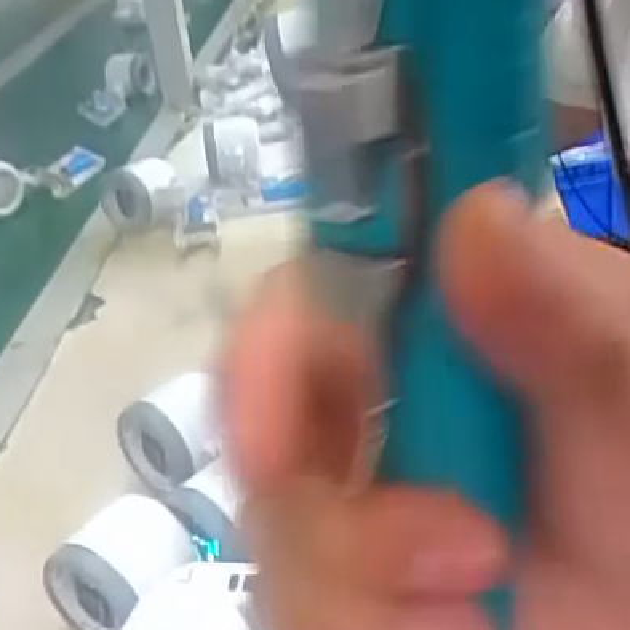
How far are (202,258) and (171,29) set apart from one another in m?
0.516

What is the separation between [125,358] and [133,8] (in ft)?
3.543

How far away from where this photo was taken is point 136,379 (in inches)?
25.23

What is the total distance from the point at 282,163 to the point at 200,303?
1.183 feet

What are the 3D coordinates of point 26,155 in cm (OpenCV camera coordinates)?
(-54.8, -30.2, 180.9)

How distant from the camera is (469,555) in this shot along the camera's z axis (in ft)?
0.508

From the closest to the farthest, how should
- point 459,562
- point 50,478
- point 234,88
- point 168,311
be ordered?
1. point 459,562
2. point 50,478
3. point 168,311
4. point 234,88

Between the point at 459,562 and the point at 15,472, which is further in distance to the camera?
the point at 15,472

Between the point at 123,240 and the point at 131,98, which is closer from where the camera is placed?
the point at 123,240

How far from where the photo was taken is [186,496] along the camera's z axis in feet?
1.496

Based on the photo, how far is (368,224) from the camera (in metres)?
0.141

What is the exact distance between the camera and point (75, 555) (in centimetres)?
42.7

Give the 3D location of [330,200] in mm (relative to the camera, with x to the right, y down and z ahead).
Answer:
(2, -17, 142)

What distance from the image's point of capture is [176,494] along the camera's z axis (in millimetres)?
458

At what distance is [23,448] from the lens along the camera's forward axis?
585mm

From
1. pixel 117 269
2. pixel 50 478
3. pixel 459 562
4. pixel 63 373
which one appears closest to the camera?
pixel 459 562

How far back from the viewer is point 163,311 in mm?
715

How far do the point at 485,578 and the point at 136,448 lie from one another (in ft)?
1.334

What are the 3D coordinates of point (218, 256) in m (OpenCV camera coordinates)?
(-0.081, -0.049, 0.791)

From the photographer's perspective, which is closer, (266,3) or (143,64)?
(143,64)

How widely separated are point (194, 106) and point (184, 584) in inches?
32.37

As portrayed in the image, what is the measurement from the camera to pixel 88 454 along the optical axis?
22.99 inches

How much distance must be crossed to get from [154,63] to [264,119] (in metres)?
0.235
